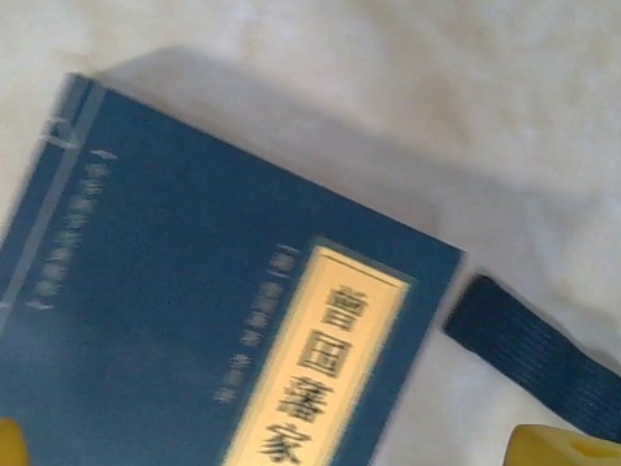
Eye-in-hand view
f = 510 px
Operator: strap visible? Answer yes or no.
Robot: yes
Operator: Next: the point at (8, 283) or the point at (337, 413), which is closer to the camera? Answer in a sentence.
Robot: Of the point at (8, 283) and the point at (337, 413), the one in front from the camera's view is the point at (8, 283).
Operator: Any blue book in view? Answer yes or no.
Robot: yes
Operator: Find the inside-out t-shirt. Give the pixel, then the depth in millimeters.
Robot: The camera can't see the inside-out t-shirt from here.
